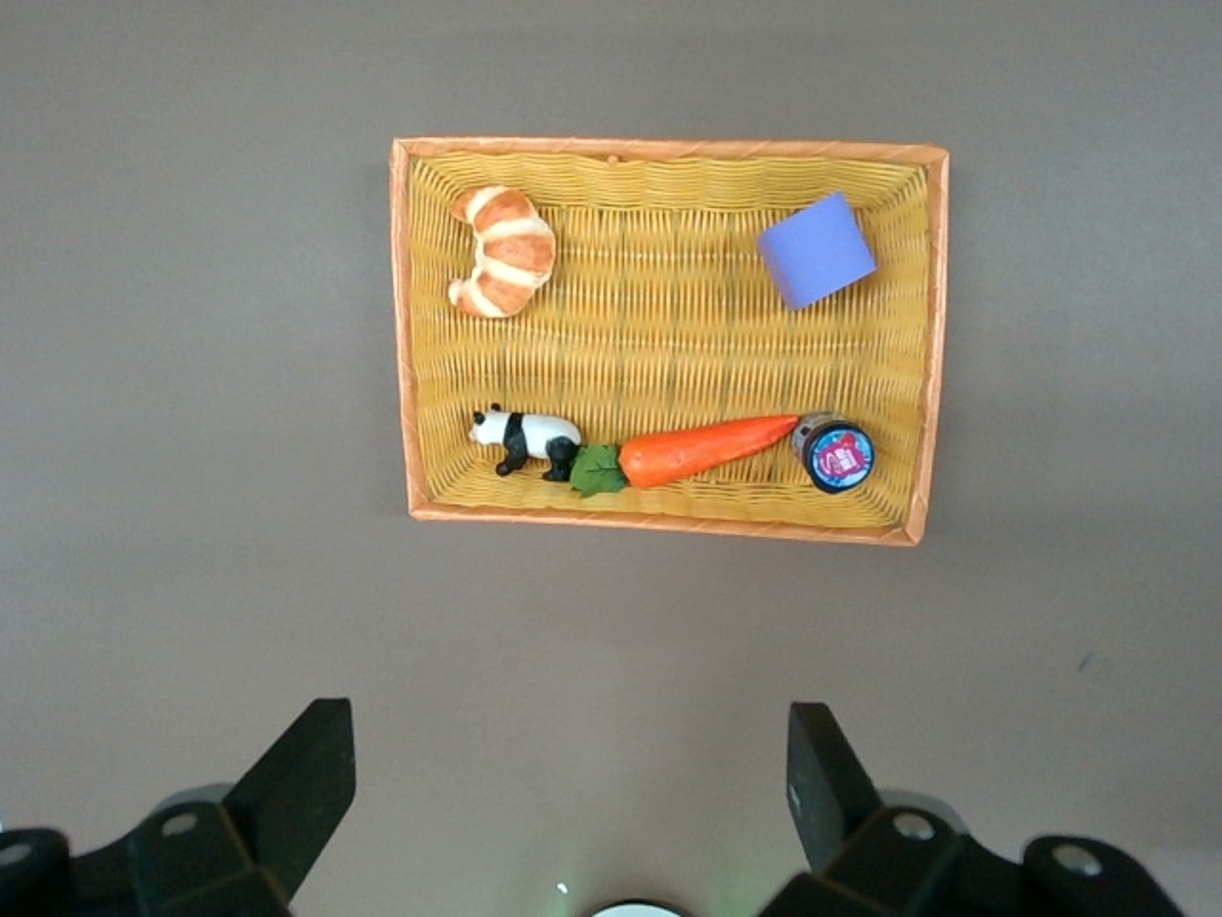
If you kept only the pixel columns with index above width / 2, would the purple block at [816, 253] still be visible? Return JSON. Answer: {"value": "yes"}
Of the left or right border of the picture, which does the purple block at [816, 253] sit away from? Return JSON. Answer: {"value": "left"}
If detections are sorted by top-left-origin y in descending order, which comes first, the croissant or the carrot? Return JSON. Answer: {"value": "the carrot"}
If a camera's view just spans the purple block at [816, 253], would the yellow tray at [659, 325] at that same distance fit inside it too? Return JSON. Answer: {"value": "no"}
